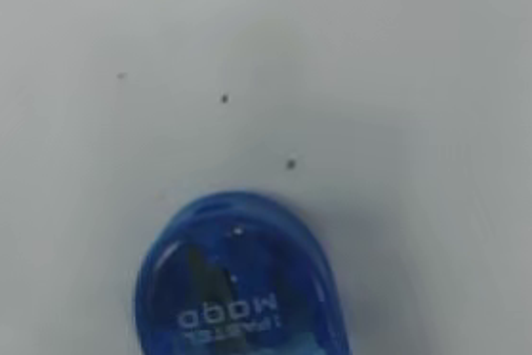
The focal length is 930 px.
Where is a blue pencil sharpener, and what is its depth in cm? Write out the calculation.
Position in the image: (241, 306)
Endpoints: (135, 330), (335, 280)
Size in the image = √((335 − 135)² + (330 − 280)²) = 206 px
True size ≈ 3.7 cm
Distance from the camera = focal length × true size / size in the image = 930 × 3.7 / 206 = 16.7 cm
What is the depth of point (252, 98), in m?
0.17
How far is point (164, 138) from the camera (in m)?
0.18
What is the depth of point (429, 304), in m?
0.18
